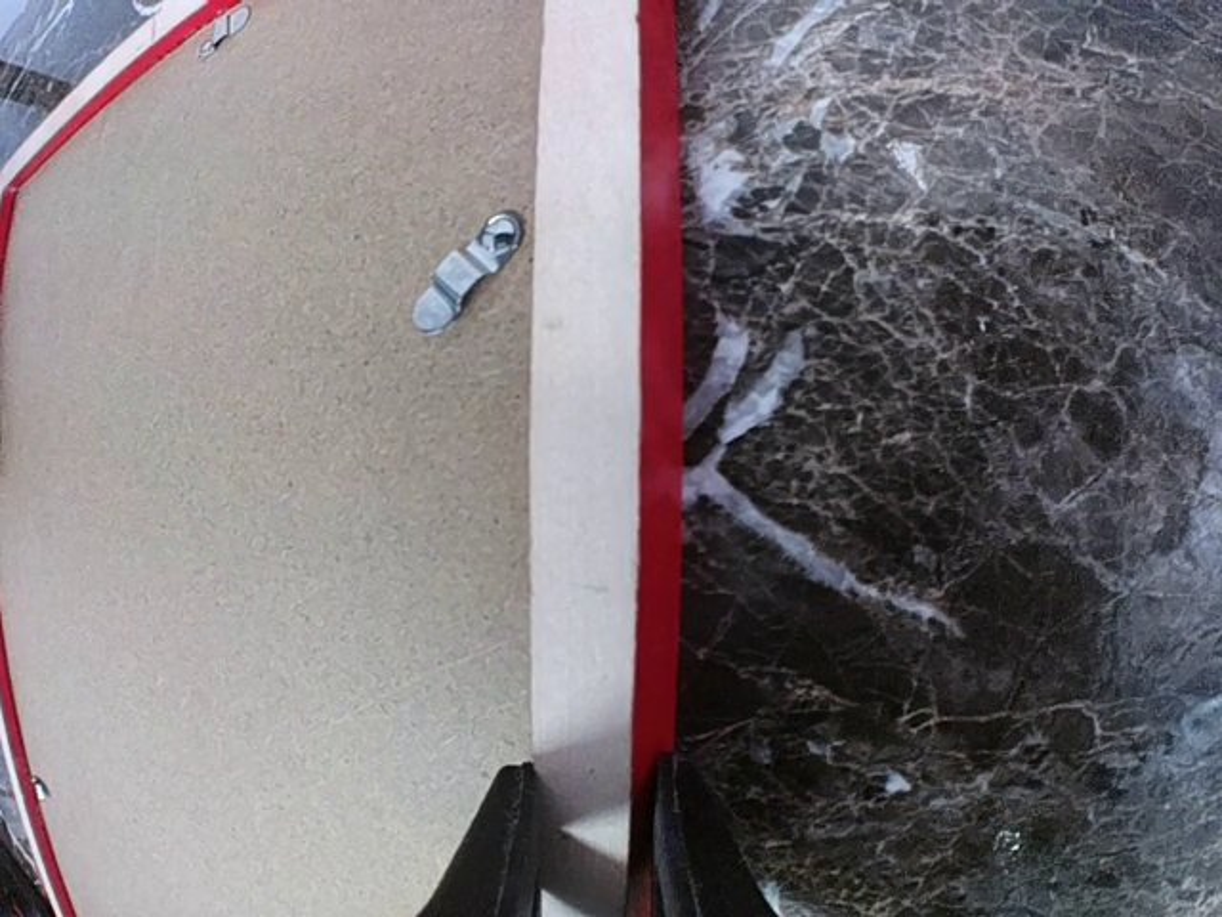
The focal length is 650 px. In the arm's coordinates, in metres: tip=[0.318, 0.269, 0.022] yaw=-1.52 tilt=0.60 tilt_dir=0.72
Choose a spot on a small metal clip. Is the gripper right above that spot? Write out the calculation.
Small metal clip: at (503, 234)
Where the gripper would land: (596, 791)
Error right in the image ≈ -0.016 m
Error up in the image ≈ 0.088 m
Image right, in the arm's axes = (cos(yaw), sin(yaw)) = (cos(-1.52), sin(-1.52)) = (0.051, -0.999)
Image up, in the arm's axes = (-sin(yaw), cos(yaw)) = (0.999, 0.051)
Move = error right × image right + error up × image up = -0.016 × (0.051, -0.999) + 0.088 × (0.999, 0.051) = (0.087, 0.020) m
Target = tip + move = (0.318, 0.269) + (0.087, 0.020) = (0.405, 0.289) m
Distance to move = √(0.087² + 0.020²) = 0.089 m
Lined up (within 0.02 m)? 0.089 ≥ 0.02, so no
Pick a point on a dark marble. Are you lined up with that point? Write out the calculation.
Dark marble: at (951, 698)
Where the gripper would land: (596, 791)
Error right in the image ≈ 0.053 m
Error up in the image ≈ 0.015 m
Image right, in the arm's axes = (cos(yaw), sin(yaw)) = (cos(-1.52), sin(-1.52)) = (0.051, -0.999)
Image up, in the arm's axes = (-sin(yaw), cos(yaw)) = (0.999, 0.051)
Move = error right × image right + error up × image up = 0.053 × (0.051, -0.999) + 0.015 × (0.999, 0.051) = (0.018, -0.052) m
Target = tip + move = (0.318, 0.269) + (0.018, -0.052) = (0.336, 0.217) m
Distance to move = √(0.018² + (-0.052)²) = 0.055 m
Lined up (within 0.02 m)? 0.055 ≥ 0.02, so no
